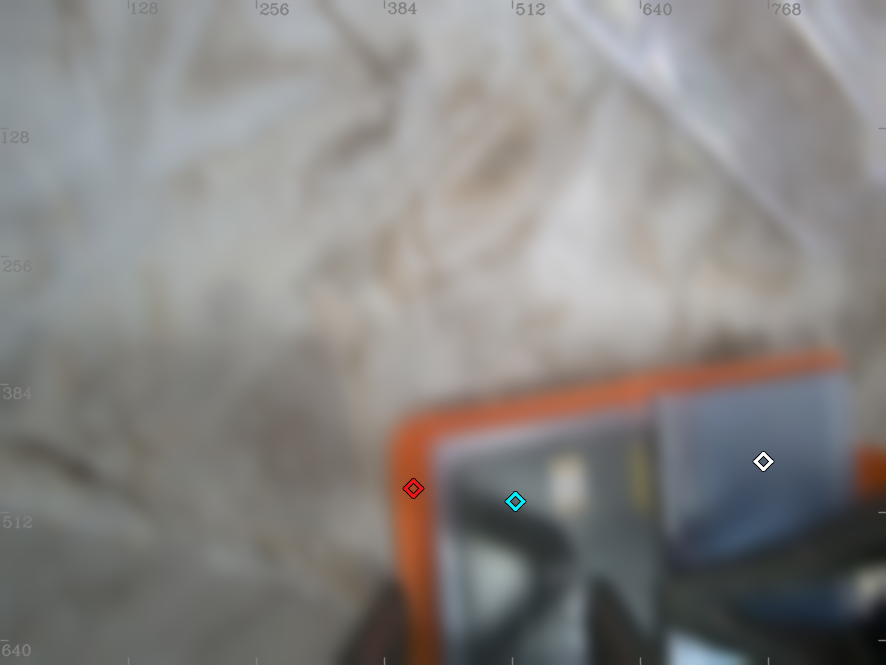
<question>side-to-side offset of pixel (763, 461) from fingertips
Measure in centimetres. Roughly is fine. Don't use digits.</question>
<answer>Eight centimetres to the right.</answer>
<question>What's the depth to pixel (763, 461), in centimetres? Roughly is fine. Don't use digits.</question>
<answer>Thirteen centimetres.</answer>
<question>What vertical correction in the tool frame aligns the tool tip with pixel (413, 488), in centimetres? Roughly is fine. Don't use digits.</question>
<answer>Two centimetres up.</answer>
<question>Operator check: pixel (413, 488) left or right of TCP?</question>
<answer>Left.</answer>
